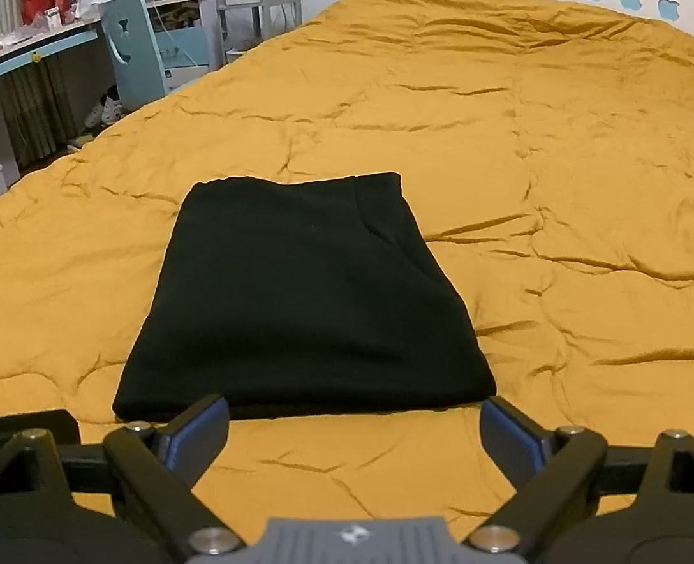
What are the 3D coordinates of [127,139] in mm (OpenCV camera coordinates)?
(-410, -267, 794)

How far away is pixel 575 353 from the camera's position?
1.301 ft

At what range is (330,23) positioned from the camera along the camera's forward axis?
160.9cm

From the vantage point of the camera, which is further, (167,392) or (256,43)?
(256,43)

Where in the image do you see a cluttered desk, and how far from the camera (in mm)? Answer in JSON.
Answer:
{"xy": [11, 58], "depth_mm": 1651}

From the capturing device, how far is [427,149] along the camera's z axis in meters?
0.751

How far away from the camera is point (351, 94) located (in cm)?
102.8

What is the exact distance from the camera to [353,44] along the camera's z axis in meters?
1.439

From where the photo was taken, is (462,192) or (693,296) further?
(462,192)

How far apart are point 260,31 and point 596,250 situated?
2058 mm

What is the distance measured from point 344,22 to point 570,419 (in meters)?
1.663

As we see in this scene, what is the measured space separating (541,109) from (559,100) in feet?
0.415

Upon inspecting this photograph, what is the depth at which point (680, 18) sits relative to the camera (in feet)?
4.892

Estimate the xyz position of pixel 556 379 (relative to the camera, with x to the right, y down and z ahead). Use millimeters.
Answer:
(177, 82, 369)

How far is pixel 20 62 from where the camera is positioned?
1.661 meters

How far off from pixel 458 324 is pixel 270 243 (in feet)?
0.678

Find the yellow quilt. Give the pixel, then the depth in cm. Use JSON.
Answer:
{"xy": [617, 243], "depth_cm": 53.1}

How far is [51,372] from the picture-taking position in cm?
34.1
